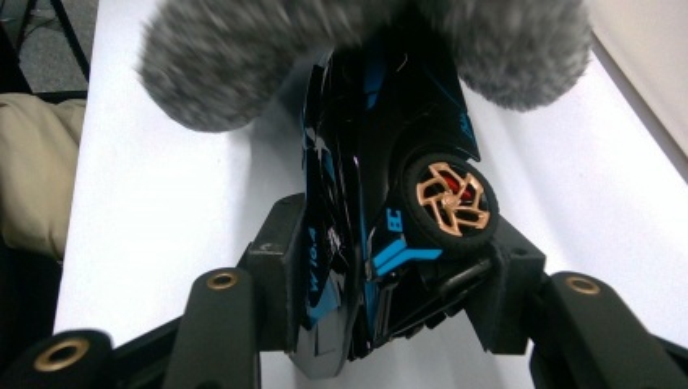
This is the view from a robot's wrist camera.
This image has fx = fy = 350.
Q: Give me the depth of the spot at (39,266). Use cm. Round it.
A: Roughly 22 cm from the viewpoint.
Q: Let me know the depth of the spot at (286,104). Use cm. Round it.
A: Roughly 17 cm from the viewpoint.
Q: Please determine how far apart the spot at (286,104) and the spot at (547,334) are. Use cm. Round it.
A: Roughly 14 cm.
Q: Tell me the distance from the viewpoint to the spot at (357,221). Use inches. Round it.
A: Somewhere near 3 in.
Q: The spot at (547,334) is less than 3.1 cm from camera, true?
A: No
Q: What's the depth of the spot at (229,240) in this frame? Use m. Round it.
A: Maybe 0.13 m.
